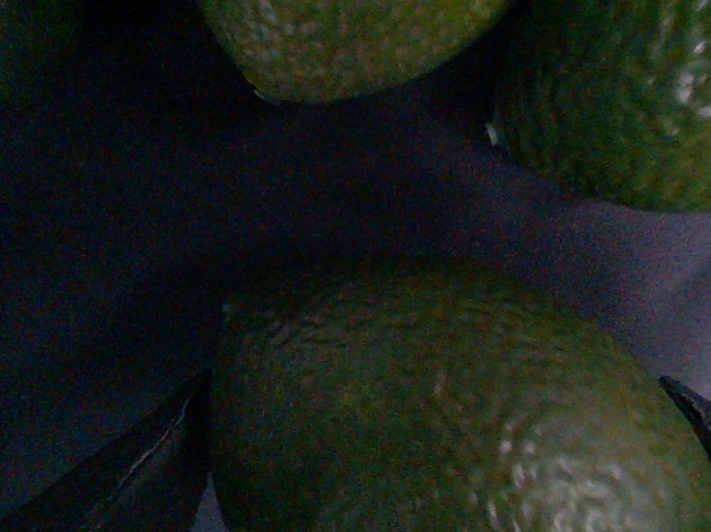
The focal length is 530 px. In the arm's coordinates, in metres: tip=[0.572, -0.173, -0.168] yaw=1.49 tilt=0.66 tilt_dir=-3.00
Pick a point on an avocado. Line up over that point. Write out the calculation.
Avocado: at (456, 427)
Where the gripper would land: (431, 392)
Offset right in the image ≈ 0.006 m
Offset up in the image ≈ -0.001 m
Image right, in the arm's axes = (cos(yaw), sin(yaw)) = (cos(1.49), sin(1.49)) = (0.081, 0.997)
Image up, in the arm's axes = (-sin(yaw), cos(yaw)) = (-0.997, 0.081)
Move = offset right × image right + offset up × image up = 0.006 × (0.081, 0.997) + (-0.001) × (-0.997, 0.081) = (0.001, 0.006) m
Target = tip + move = (0.572, -0.173) + (0.001, 0.006) = (0.573, -0.167) m
Length of the move = √(0.001² + 0.006²) = 0.006 m
Lined up already (within 0.02 m)? 0.006 < 0.02, so yes
